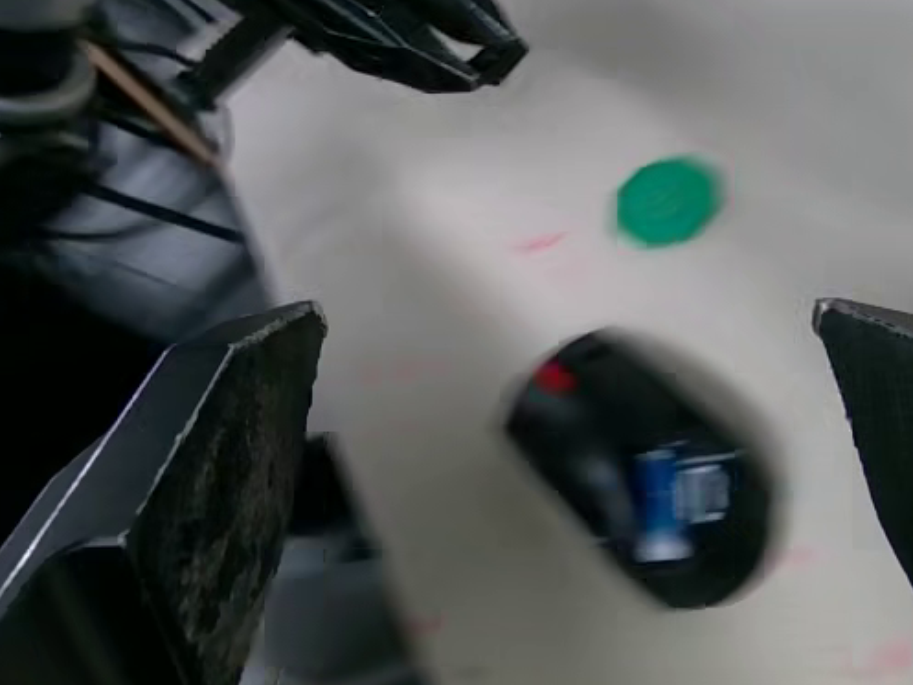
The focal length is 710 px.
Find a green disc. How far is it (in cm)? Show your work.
Location: (673, 197)
Opposite edges: (618, 202), (721, 202)
Apparent size = 721 - 618 = 103 px
Actual size ≈ 4.5 cm
Depth = focal length * actual size / apparent size = 710 * 4.5 / 103 = 31.0 cm
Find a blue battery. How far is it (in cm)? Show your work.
Location: (660, 542)
Opposite edges: (655, 451), (663, 561)
Apparent size = sqrt((663 - 655)^2 + (561 - 451)^2) = 110 px
Actual size ≈ 3.4 cm
Depth = focal length * actual size / apparent size = 710 * 3.4 / 110 = 21.9 cm
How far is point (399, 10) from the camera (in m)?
0.182
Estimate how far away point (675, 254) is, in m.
0.299
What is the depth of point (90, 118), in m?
0.333
